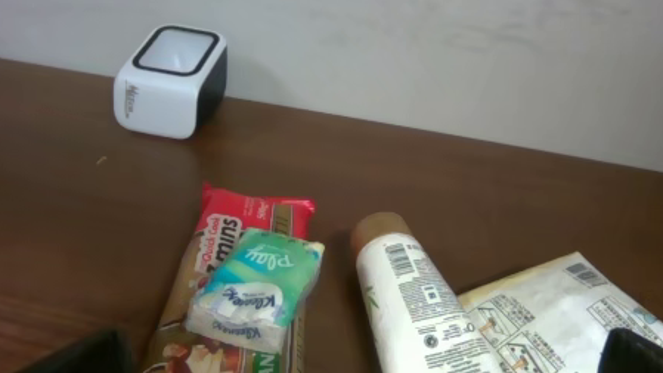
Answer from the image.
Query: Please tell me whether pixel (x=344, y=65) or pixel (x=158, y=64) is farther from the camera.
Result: pixel (x=344, y=65)
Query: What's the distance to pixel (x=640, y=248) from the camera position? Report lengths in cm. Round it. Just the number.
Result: 44
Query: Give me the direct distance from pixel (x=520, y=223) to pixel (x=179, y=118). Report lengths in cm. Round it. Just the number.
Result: 36
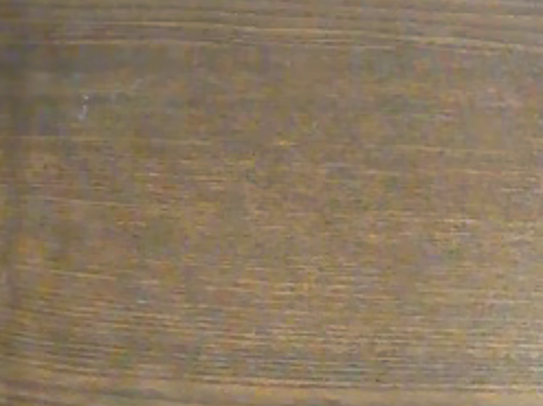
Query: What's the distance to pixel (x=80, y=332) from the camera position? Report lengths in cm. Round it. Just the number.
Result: 29
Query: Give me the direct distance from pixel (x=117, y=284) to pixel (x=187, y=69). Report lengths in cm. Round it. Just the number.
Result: 10
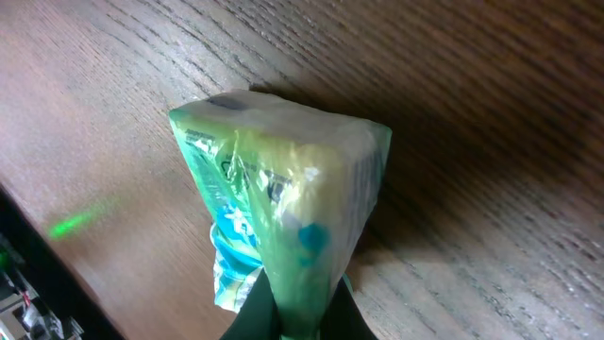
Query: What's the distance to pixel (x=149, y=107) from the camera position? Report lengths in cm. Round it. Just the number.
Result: 13
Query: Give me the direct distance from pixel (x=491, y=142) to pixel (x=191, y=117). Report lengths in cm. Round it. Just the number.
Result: 7
